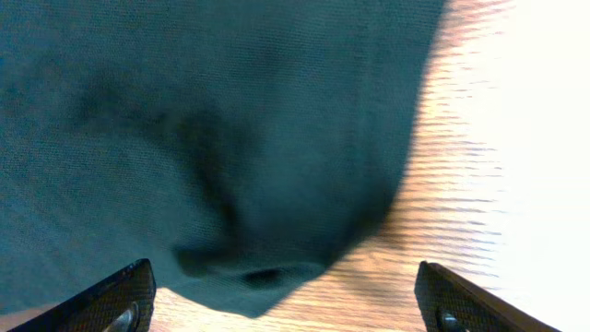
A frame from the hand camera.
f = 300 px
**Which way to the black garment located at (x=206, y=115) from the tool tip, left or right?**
left

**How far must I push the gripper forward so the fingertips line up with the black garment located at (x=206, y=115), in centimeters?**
4 cm

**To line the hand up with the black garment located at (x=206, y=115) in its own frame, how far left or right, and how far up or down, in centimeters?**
3 cm left, 4 cm up

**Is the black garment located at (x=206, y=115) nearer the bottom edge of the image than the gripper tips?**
no

